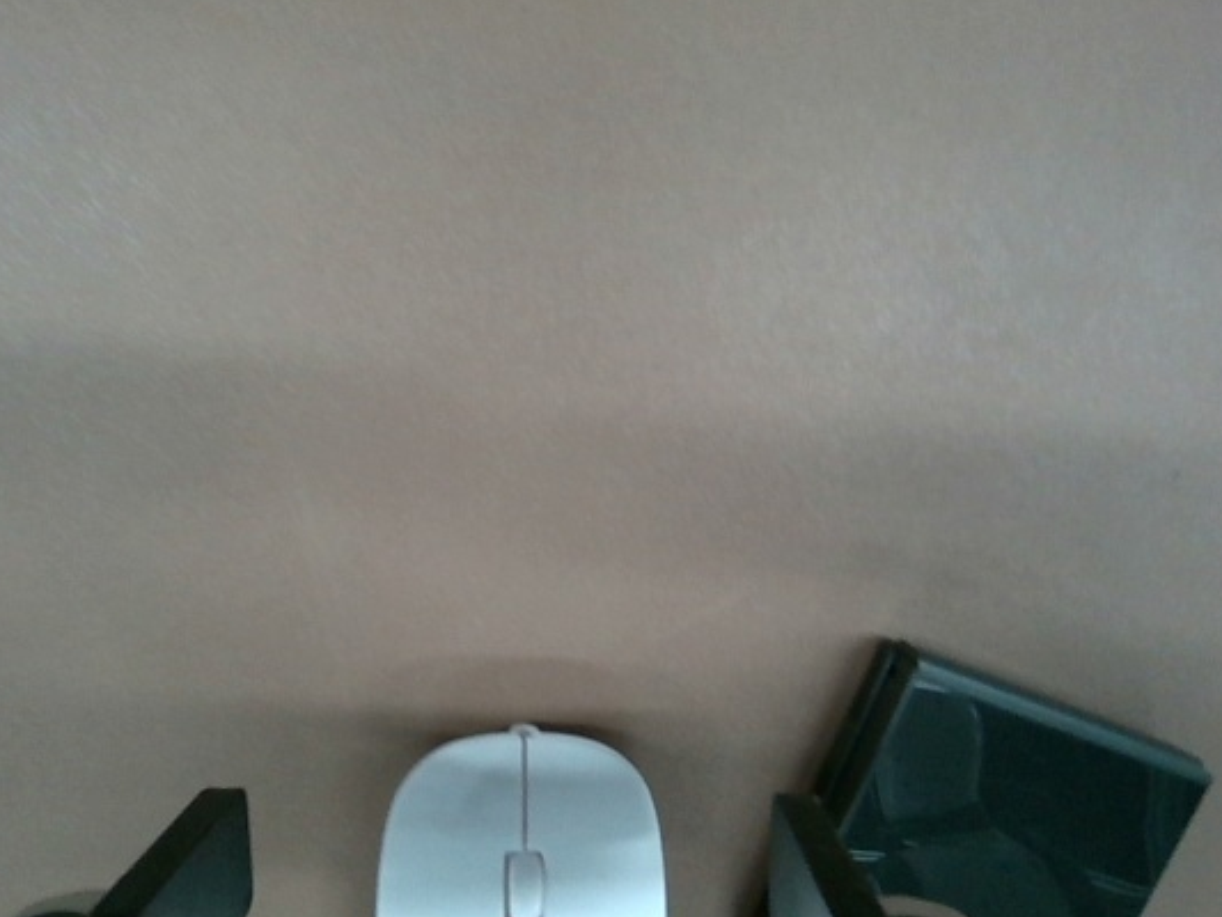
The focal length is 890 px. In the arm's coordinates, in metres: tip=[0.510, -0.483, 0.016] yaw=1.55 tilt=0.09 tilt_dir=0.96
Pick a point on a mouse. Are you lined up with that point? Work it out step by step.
Mouse: at (519, 892)
Where the gripper would land: (510, 836)
Gap right in the image ≈ 0.001 m
Gap up in the image ≈ -0.010 m
Image right, in the arm's axes = (cos(yaw), sin(yaw)) = (cos(1.55), sin(1.55)) = (0.021, 1.000)
Image up, in the arm's axes = (-sin(yaw), cos(yaw)) = (-1.000, 0.021)
Move = gap right × image right + gap up × image up = 0.001 × (0.021, 1.000) + (-0.010) × (-1.000, 0.021) = (0.010, 0.001) m
New position = tip + move = (0.510, -0.483) + (0.010, 0.001) = (0.520, -0.482) m
Length of the move = √(0.010² + 0.001²) = 0.010 m
Lined up (within 0.02 m)? 0.010 < 0.02, so yes
